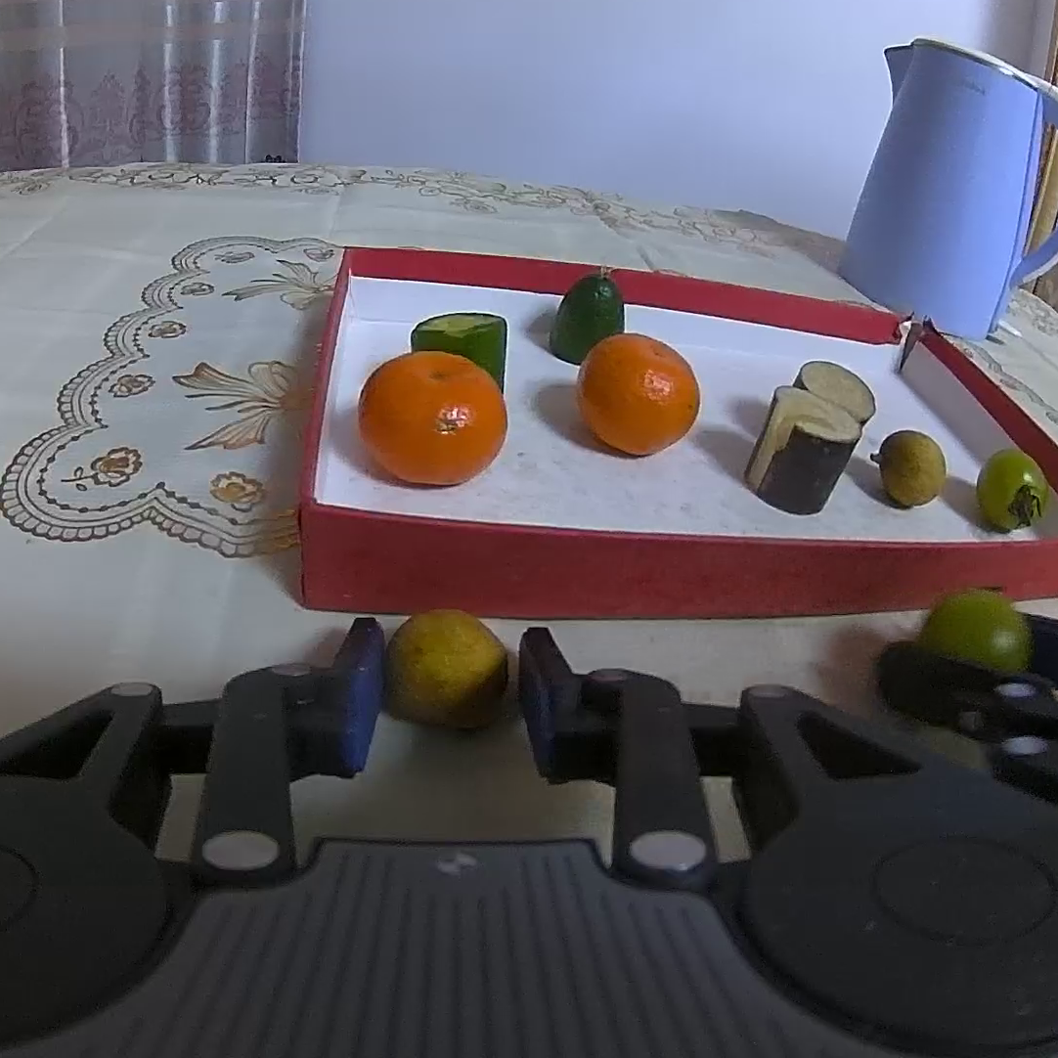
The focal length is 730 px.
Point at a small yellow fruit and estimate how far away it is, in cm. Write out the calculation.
Location: (446, 673)
Endpoints: (447, 609), (447, 727)
Span in pixels = 727 − 609 = 118 px
True span ≈ 2.5 cm
Depth = focal length × true span / span in pixels = 730 × 2.5 / 118 = 15.5 cm
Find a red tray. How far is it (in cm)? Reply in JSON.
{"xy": [582, 496], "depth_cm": 23.0}
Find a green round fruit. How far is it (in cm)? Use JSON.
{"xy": [978, 629], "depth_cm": 14.6}
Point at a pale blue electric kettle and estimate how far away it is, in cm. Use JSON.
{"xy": [941, 227], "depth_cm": 44.6}
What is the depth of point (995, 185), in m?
0.415
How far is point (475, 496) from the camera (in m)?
0.223
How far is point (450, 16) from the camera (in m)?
1.034
